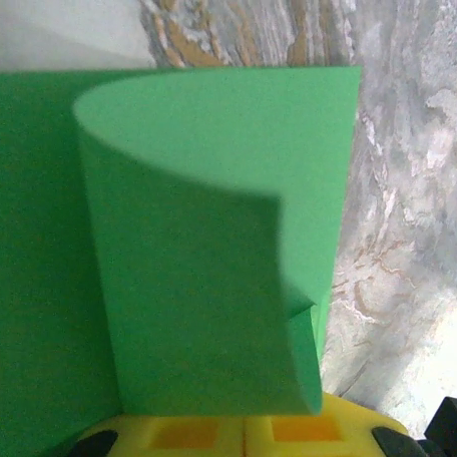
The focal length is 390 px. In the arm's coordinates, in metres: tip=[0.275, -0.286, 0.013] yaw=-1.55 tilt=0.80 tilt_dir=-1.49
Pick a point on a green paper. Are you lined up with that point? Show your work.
Green paper: at (216, 167)
Spot straight below the gripper: (236, 386)
Error right in the image ≈ -0.007 m
Error up in the image ≈ 0.054 m
Image right, in the arm's axes = (cos(yaw), sin(yaw)) = (cos(-1.55), sin(-1.55)) = (0.021, -1.000)
Image up, in the arm's axes = (-sin(yaw), cos(yaw)) = (1.000, 0.021)
Move = error right · image right + error up · image up = -0.007 · (0.021, -1.000) + 0.054 · (1.000, 0.021) = (0.054, 0.008) m
Target = tip + move = (0.275, -0.286) + (0.054, 0.008) = (0.329, -0.278) m
Length of the move = √(0.054² + 0.008²) = 0.055 m
Lined up (within 0.02 m)? 0.055 ≥ 0.02, so no
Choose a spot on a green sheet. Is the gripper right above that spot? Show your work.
Green sheet: at (12, 366)
Spot straight below the gripper: (236, 386)
Error right in the image ≈ -0.043 m
Error up in the image ≈ 0.033 m
Image right, in the arm's axes = (cos(yaw), sin(yaw)) = (cos(-1.55), sin(-1.55)) = (0.021, -1.000)
Image up, in the arm's axes = (-sin(yaw), cos(yaw)) = (1.000, 0.021)
Move = error right · image right + error up · image up = -0.043 · (0.021, -1.000) + 0.033 · (1.000, 0.021) = (0.032, 0.044) m
Target = tip + move = (0.275, -0.286) + (0.032, 0.044) = (0.307, -0.242) m
Length of the move = √(0.032² + 0.044²) = 0.054 m
Lined up (within 0.02 m)? 0.054 ≥ 0.02, so no
